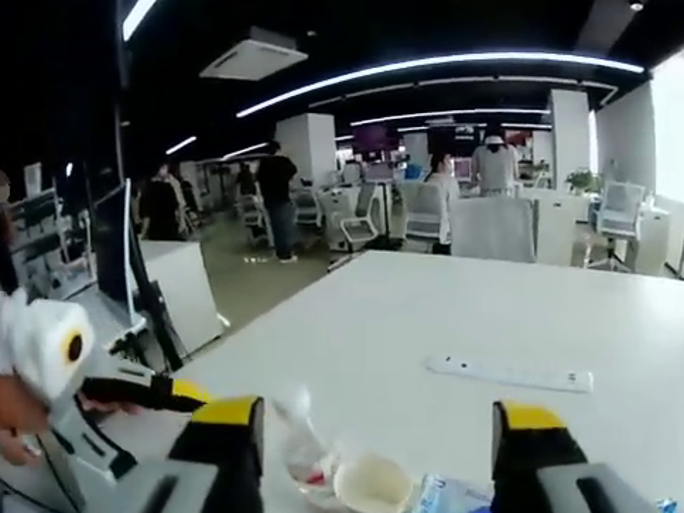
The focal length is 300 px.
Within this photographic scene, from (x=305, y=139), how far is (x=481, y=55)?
352.8cm

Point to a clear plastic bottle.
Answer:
(301, 444)

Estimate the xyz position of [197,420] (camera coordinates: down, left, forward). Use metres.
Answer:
(0.054, 0.051, 0.082)

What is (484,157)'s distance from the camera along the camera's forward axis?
2.315 metres

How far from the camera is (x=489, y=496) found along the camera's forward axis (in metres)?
0.208

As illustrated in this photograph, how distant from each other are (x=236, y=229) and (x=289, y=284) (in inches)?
124.46

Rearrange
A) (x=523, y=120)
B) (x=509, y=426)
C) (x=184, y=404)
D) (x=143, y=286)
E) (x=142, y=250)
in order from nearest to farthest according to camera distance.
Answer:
(x=509, y=426)
(x=184, y=404)
(x=143, y=286)
(x=142, y=250)
(x=523, y=120)

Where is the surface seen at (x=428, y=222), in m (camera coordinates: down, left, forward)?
(-0.300, -0.747, 2.487)

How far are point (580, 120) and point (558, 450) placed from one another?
18.842 ft

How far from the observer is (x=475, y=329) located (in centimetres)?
55.4

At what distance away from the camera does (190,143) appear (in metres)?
5.043

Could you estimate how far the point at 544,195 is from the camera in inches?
95.37

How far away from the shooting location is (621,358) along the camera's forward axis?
0.345m

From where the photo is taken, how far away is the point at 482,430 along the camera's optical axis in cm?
31.8

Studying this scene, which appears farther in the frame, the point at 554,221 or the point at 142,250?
the point at 554,221

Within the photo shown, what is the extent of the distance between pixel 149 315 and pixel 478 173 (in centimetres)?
266.2

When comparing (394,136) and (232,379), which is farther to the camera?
(394,136)

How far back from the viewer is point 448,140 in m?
2.964

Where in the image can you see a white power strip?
[509,373]

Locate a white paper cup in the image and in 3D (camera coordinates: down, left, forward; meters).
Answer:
(370, 486), at (0.208, -0.020, 0.209)
